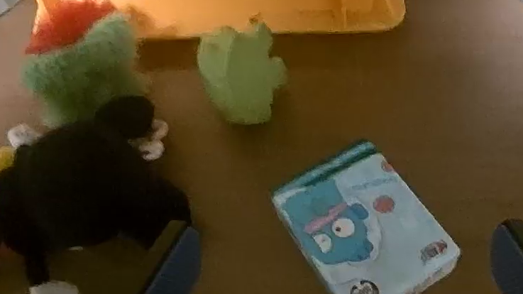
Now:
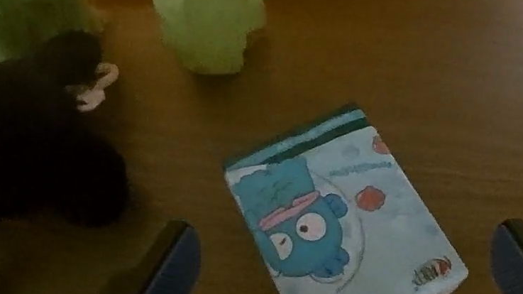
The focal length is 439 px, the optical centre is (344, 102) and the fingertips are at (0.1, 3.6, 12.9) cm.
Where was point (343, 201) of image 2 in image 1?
[364, 207]
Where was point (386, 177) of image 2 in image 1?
[394, 188]
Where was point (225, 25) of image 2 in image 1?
[257, 84]
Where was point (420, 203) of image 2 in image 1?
[420, 204]
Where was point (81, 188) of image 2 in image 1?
[156, 218]
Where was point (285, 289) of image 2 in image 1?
[328, 273]
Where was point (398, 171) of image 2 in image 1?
[402, 183]
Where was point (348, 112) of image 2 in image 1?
[360, 144]
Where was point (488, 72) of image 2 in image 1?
[470, 102]
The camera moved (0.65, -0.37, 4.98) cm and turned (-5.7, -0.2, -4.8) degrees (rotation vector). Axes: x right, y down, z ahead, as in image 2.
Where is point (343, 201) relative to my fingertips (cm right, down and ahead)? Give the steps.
In image 1: (364, 207)
Lens distortion: small
Without the rotation = (364, 207) rotated by (5.7, 0.2, 4.8) degrees = (358, 163)
Parallax in y = 163 - 201 = -38 px
Pixels from centre = 163 - 102 = 61 px
Depth = (focal length · move down - pixels from centre · move ahead) / parallax = (439 · (-0.37) - 61 · 4.98) / (-38) = (-162.43 - 303.78) / (-38) = -466.21 / (-38) = 12.3 cm
Right of the camera = (x - centre x) · depth / focal length = (343 - 344) · 12.3 / 439 = 0.0 cm
Down from the camera = (y - centre y) · depth / focal length = (201 - 102) · 12.3 / 439 = 2.8 cm
From the fingertips = (right, down, depth) - fingertips = (0.0, 2.8, 12.3) - (0.1, 3.6, 12.9) = (-0.1, -0.8, -0.6) cm
Is that point where the fingertips would close? yes
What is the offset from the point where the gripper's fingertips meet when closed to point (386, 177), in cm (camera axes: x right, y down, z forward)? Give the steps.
In image 1: (394, 188)
Lens distortion: small
Without the rotation = (394, 188) rotated by (5.7, 0.2, 4.8) degrees = (389, 147)
Parallax in y = 147 - 177 = -30 px
Pixels from centre = 147 - 102 = 45 px
Depth = (focal length · move down - pixels from centre · move ahead) / parallax = (439 · (-0.37) - 45 · 4.98) / (-30) = (-162.43 - 224.1) / (-30) = -386.53 / (-30) = 12.9 cm
Right of the camera = (x - centre x) · depth / focal length = (386 - 344) · 12.9 / 439 = 1.2 cm
Down from the camera = (y - centre y) · depth / focal length = (177 - 102) · 12.9 / 439 = 2.2 cm
From the fingertips = (right, down, depth) - fingertips = (1.2, 2.2, 12.9) - (0.1, 3.6, 12.9) = (1.1, -1.4, 0.0) cm
Is that point where the fingertips would close? maybe
